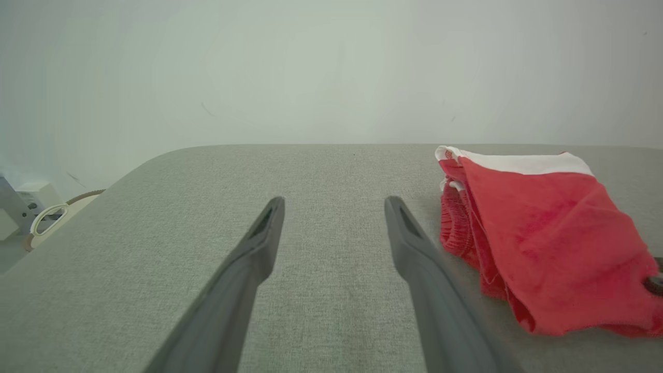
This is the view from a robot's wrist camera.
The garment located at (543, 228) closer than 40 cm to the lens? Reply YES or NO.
YES.
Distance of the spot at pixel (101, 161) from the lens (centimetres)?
Around 62.4 cm.
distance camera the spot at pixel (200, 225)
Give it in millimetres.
Around 257 mm.
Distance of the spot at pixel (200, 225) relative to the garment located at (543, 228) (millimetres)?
Around 295 mm.
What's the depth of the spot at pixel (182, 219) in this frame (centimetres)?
Around 26.6 cm.
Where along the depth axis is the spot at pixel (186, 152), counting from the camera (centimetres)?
Around 42.5 cm.
